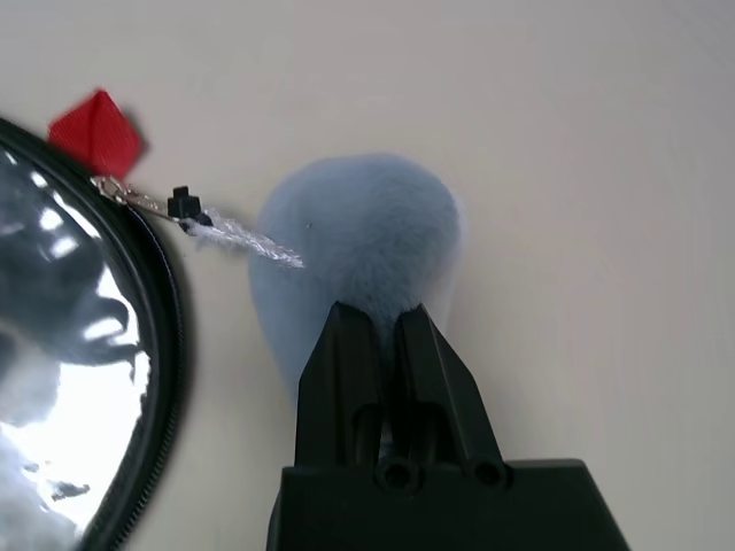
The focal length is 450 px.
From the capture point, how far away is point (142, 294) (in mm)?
161

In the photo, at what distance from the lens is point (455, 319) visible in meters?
0.19

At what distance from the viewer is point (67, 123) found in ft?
0.52

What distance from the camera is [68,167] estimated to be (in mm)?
156

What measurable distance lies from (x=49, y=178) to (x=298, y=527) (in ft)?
0.51

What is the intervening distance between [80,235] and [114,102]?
1.97 inches

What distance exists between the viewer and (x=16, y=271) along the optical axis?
0.15 m

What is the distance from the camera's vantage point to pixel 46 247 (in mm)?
157

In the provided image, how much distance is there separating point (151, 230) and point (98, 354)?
48mm

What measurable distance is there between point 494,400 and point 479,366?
1.6 cm

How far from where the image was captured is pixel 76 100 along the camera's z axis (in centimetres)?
16.0

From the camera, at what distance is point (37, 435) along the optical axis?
154 mm

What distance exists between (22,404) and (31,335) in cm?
2.4

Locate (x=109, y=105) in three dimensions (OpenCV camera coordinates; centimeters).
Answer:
(-9.1, -6.2, 16.2)

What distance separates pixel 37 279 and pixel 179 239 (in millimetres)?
49

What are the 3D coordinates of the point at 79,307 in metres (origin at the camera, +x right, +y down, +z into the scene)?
(-0.100, 0.011, 0.159)

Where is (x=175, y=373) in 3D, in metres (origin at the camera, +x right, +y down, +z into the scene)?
(-0.068, 0.036, 0.164)

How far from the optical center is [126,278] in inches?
6.32
